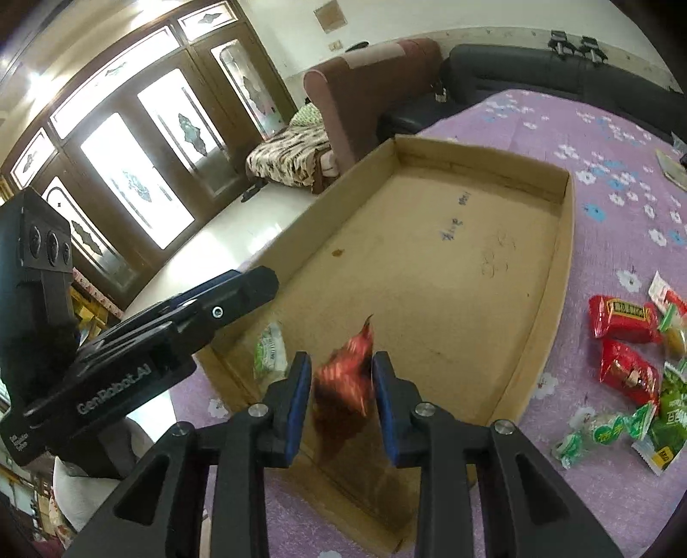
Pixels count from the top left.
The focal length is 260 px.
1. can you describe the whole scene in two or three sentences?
a black gripper is holding a shiny reddish wrapped item over a shallow cardboard box on a flowery purple tablecloth. more colourful wrapped snacks or sweets are lying on the right side of the table. behind it there's a dark sofa, a brownish armchair and wooden doors with bright glass panels.
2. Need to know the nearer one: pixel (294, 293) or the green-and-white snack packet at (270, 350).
The green-and-white snack packet at (270, 350)
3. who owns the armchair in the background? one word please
unknown
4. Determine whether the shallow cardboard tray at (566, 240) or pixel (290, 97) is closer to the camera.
The shallow cardboard tray at (566, 240)
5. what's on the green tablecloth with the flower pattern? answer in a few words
the tablecloth's purple; a cardboard tray and wrapped sweets
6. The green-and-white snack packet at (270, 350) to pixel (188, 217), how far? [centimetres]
Approximately 297.2 centimetres
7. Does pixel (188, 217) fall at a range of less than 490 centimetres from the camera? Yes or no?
Yes
